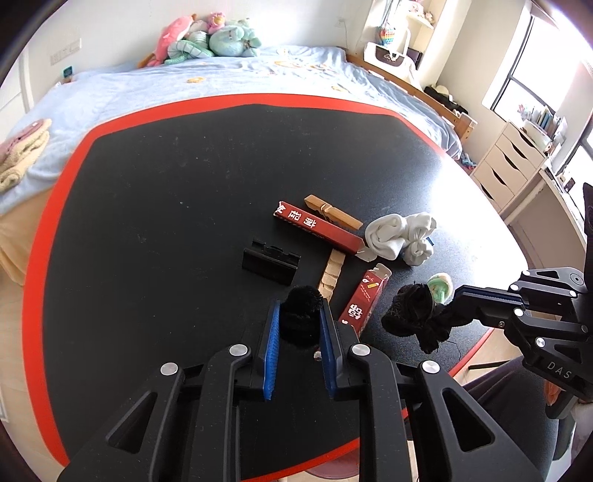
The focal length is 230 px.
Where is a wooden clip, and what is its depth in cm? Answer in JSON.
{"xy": [333, 213], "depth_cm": 20.4}
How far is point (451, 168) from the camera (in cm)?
36.7
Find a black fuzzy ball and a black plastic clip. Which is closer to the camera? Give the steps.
Black fuzzy ball: at (301, 310), depth: about 11.3 cm
Black plastic clip: at (270, 261), depth: about 15.9 cm
Compare the depths: 11.3 < 15.9
Closer: black fuzzy ball
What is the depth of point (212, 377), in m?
0.06
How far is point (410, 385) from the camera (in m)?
0.06
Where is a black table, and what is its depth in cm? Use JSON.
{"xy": [166, 193], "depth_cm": 19.4}
